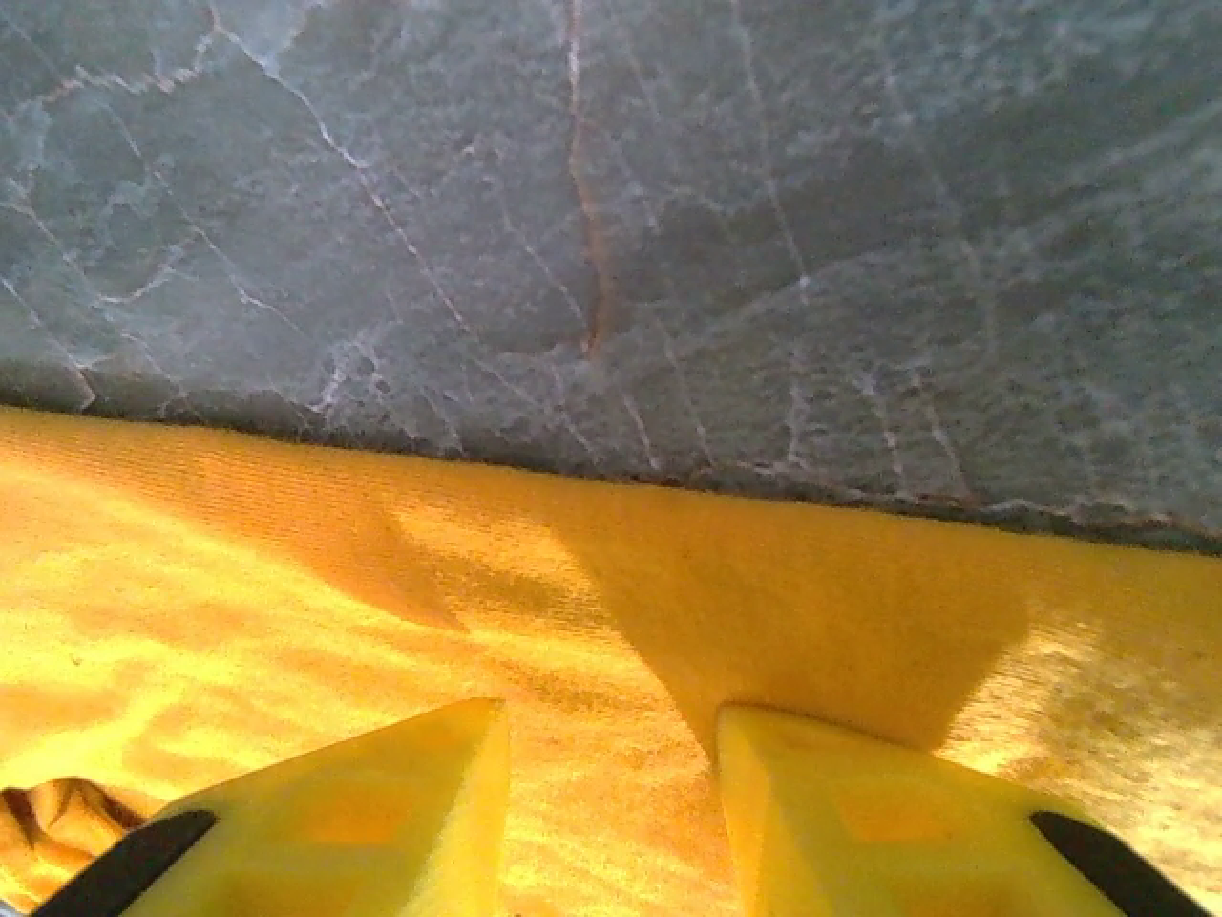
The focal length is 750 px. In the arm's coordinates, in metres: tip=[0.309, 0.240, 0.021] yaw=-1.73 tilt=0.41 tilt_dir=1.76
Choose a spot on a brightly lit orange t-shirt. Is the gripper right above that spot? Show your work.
Brightly lit orange t-shirt: pixel (285, 575)
Spot straight below the gripper: (626, 722)
Offset right in the image ~ -0.047 m
Offset up in the image ~ 0.014 m
Image right, in the arm's axes = (cos(yaw), sin(yaw)) = (cos(-1.73), sin(-1.73)) = (-0.159, -0.987)
Image up, in the arm's axes = (-sin(yaw), cos(yaw)) = (0.987, -0.159)
Move = offset right * image right + offset up * image up = -0.047 * (-0.159, -0.987) + 0.014 * (0.987, -0.159) = (0.021, 0.044) m
Target = tip + move = (0.309, 0.240) + (0.021, 0.044) = (0.330, 0.284) m
Length of the move = sqrt(0.021**2 + 0.044**2) = 0.049 m
Lined up (within 0.02 m)? 0.049 >= 0.02, so no
